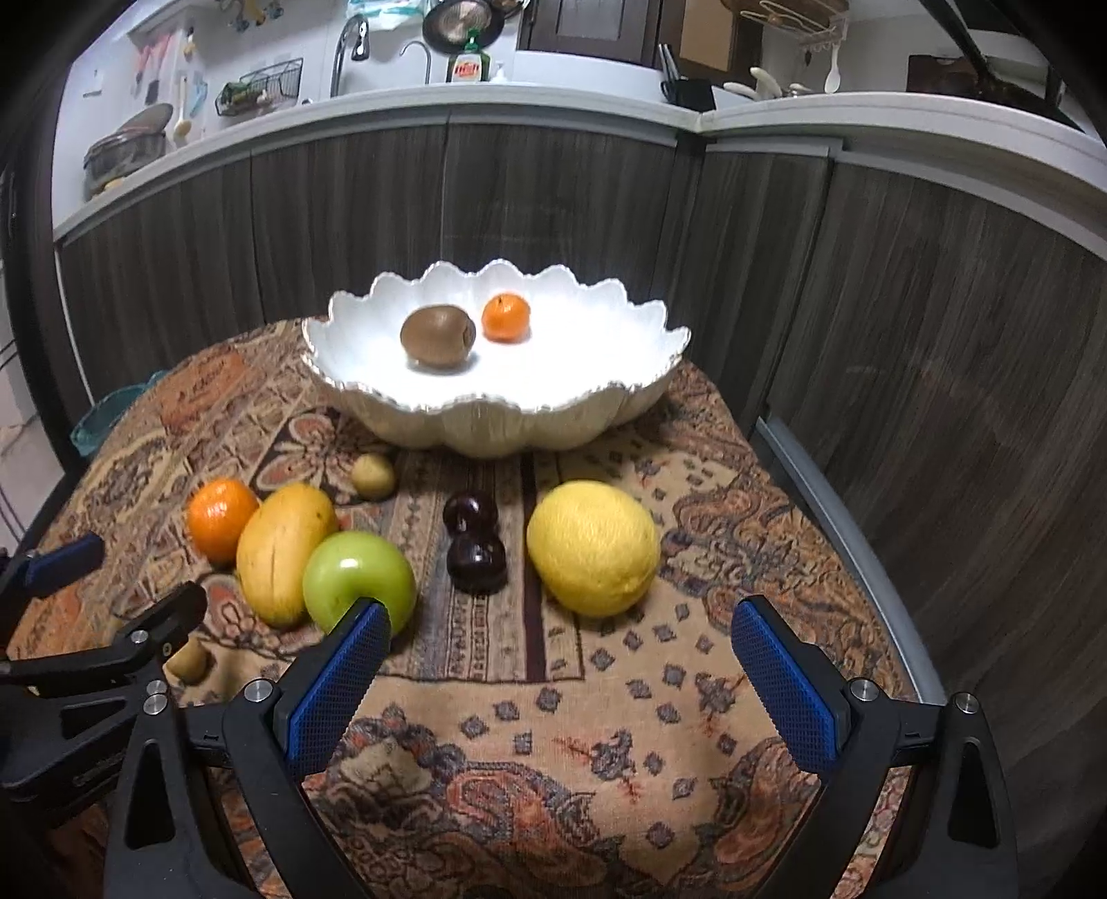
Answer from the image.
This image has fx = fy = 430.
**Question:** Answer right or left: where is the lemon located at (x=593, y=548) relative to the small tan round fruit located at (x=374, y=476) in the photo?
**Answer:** right

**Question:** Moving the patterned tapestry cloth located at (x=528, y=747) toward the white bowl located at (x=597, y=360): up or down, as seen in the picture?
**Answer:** up

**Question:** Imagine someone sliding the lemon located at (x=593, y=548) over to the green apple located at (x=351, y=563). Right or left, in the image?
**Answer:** left

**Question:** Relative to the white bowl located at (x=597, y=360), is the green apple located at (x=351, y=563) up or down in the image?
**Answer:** down

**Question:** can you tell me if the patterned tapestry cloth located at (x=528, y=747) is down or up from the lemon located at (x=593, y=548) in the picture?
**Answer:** down

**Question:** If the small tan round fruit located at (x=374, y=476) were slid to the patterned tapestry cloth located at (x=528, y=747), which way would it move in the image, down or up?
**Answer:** down

